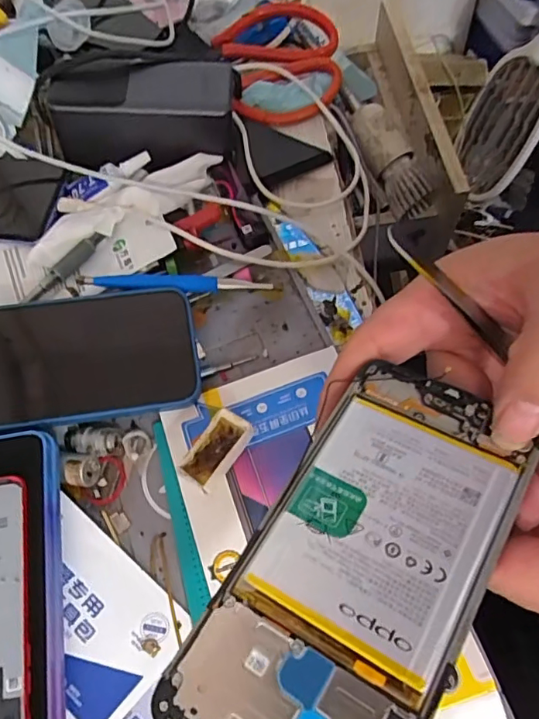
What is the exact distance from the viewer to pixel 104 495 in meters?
0.304

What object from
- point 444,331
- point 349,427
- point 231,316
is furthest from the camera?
point 231,316

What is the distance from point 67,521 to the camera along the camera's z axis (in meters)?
0.285

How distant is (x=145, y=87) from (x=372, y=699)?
0.396 meters

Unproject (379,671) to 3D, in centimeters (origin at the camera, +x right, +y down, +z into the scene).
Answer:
(3.2, 9.1, 14.1)

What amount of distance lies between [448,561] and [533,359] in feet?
0.239

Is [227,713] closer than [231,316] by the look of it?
Yes

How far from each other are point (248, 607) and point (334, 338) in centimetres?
22.1

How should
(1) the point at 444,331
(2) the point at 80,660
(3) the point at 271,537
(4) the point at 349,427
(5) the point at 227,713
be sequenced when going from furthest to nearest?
1. (2) the point at 80,660
2. (1) the point at 444,331
3. (4) the point at 349,427
4. (3) the point at 271,537
5. (5) the point at 227,713

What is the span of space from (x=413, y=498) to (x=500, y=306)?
0.085 m

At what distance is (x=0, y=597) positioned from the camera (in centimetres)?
25.3

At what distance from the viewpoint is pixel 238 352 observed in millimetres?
348

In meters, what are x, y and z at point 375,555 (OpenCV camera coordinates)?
(0.035, 0.064, 0.162)

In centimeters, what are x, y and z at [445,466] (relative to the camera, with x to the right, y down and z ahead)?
(6.2, 3.8, 18.1)

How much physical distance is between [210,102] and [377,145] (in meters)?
0.157

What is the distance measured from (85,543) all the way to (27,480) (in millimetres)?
49

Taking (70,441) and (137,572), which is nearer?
(137,572)

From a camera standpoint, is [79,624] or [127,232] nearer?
[79,624]

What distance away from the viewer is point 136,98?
0.377 meters

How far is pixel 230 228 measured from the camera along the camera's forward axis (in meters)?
0.393

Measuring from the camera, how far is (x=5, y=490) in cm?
28.0

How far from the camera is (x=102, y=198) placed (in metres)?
0.393

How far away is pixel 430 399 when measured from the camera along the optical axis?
20.2 cm
